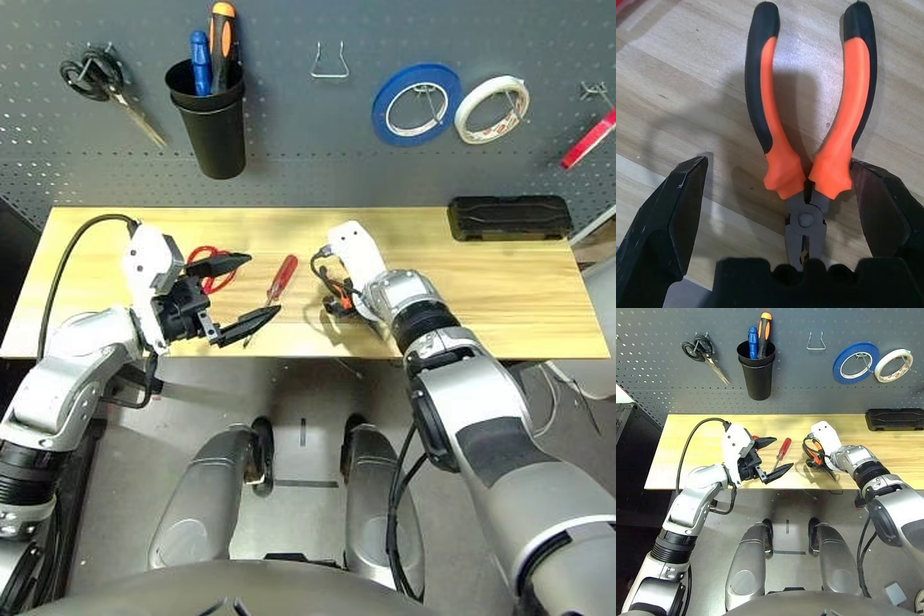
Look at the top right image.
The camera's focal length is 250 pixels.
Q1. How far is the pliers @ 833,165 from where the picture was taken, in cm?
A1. About 12.5 centimeters from the camera.

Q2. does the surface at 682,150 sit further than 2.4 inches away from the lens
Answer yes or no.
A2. yes

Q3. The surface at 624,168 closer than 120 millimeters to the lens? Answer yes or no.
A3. no

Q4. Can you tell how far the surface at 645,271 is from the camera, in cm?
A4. About 6.9 centimeters.

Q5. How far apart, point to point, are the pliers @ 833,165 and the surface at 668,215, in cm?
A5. Around 7.9 centimeters.

